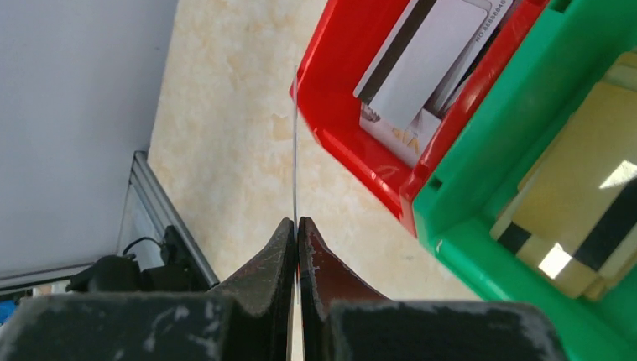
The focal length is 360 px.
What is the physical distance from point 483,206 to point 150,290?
0.461 meters

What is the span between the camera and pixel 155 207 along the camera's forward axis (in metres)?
0.641

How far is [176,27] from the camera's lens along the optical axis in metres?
0.558

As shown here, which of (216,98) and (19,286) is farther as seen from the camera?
(19,286)

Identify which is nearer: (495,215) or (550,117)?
(550,117)

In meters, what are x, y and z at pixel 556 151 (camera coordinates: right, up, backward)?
(0.127, 0.016, -0.196)

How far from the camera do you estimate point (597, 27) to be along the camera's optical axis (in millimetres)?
154

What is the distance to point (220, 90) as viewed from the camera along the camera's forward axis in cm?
47.3

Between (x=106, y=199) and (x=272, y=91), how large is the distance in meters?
0.536

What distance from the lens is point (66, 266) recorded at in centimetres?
76.3

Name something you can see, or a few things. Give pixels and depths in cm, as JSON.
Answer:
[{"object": "green bin", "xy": [472, 248], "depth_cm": 21.2}, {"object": "red bin", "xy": [347, 138], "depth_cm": 27.6}]

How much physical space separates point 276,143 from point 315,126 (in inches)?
4.77

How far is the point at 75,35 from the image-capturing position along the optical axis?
54.0 centimetres

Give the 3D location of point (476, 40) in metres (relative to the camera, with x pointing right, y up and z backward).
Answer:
(0.092, 0.082, -0.213)

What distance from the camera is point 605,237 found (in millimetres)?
184

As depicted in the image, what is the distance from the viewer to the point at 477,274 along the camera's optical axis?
0.202 meters

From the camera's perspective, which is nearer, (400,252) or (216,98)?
(400,252)

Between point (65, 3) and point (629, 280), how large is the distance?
692 mm
